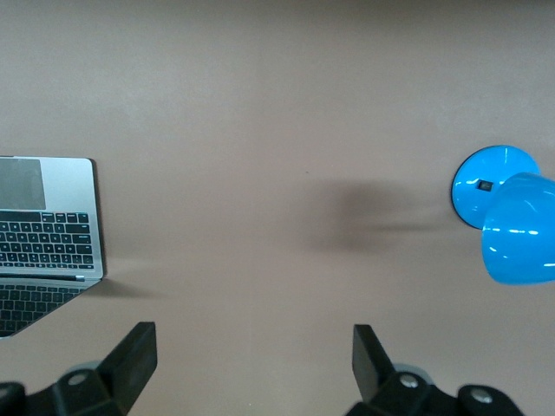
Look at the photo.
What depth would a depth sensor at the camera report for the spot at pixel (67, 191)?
55.2 centimeters
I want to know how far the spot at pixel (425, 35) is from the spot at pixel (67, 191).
62.3 centimeters
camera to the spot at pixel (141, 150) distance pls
54.5 centimeters
